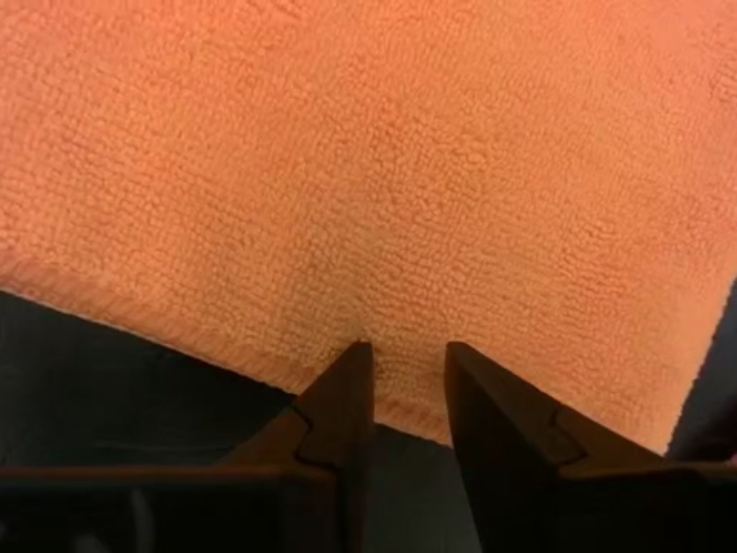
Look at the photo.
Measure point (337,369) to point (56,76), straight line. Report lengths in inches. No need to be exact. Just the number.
3
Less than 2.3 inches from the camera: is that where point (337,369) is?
No
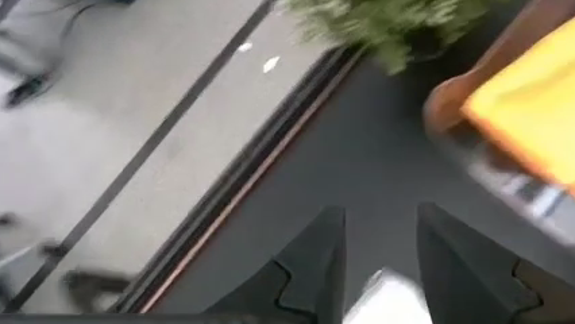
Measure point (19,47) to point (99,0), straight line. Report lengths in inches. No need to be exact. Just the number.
24
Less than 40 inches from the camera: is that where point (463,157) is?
Yes
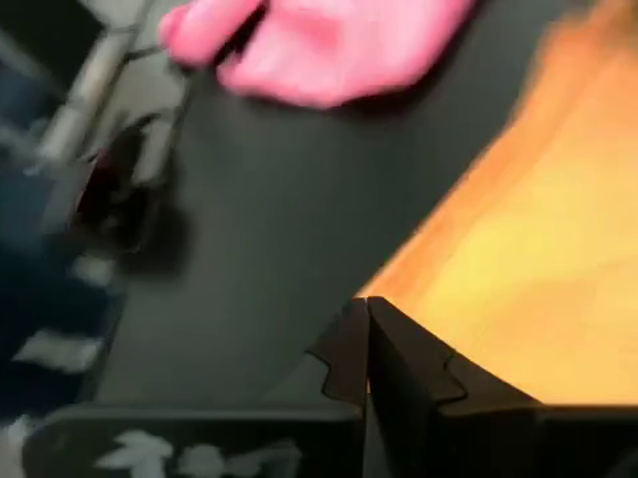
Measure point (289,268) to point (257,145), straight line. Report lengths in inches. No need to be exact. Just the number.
3
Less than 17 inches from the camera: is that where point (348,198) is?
Yes
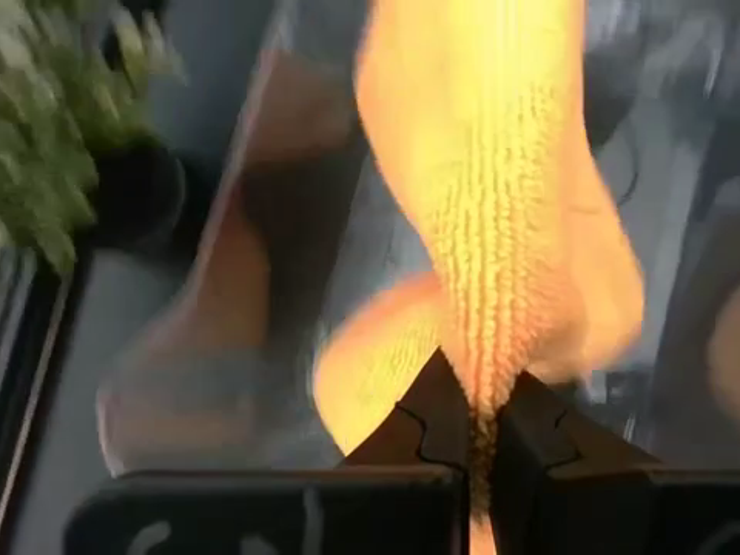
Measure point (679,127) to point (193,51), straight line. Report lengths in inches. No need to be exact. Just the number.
11
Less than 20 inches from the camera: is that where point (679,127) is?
Yes
